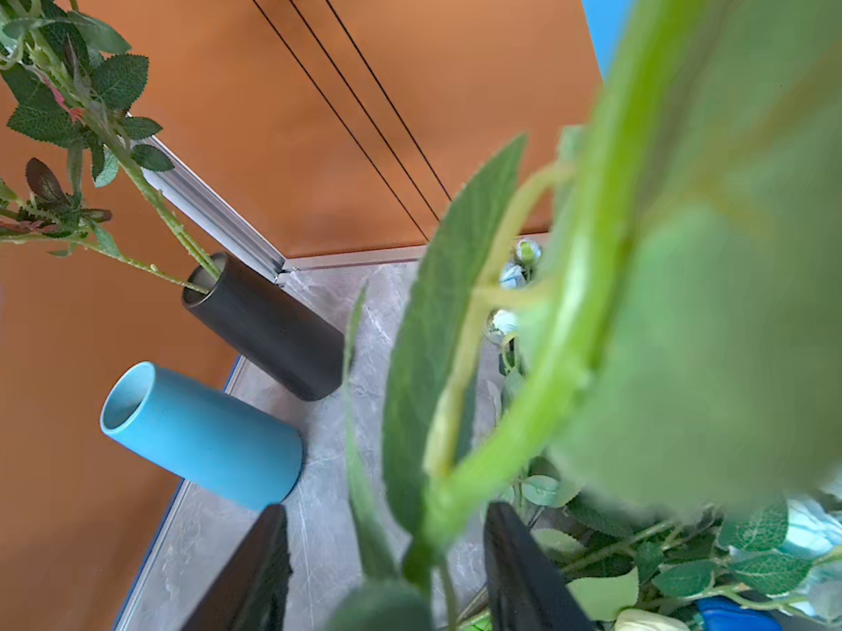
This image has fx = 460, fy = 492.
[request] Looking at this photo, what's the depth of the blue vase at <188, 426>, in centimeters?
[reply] 44.8 centimeters
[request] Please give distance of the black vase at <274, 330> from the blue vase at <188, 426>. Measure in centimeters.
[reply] 12.5 centimeters
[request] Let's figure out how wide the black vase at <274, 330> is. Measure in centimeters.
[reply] 8.2 centimeters
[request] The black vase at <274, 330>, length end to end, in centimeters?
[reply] 21.6 centimeters
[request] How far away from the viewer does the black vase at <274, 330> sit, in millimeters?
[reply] 520 millimeters
